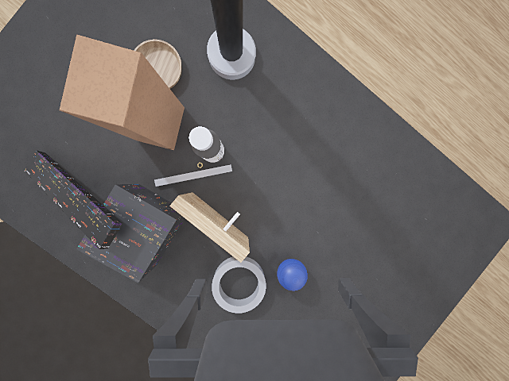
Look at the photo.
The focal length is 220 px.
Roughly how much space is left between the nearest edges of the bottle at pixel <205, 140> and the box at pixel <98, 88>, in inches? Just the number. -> 2.0
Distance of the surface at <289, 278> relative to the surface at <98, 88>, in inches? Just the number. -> 15.2
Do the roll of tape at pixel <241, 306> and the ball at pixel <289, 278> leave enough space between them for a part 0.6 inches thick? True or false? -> true
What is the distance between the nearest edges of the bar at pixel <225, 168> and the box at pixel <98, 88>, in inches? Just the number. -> 1.9
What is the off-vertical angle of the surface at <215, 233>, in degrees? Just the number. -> 90
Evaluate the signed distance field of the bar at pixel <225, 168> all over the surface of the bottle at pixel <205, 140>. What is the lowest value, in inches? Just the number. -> 0.4
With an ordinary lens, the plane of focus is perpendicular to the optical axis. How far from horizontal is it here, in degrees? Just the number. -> 4
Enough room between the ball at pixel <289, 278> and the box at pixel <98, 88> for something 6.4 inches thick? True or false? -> true
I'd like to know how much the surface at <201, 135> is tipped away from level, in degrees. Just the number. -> 0
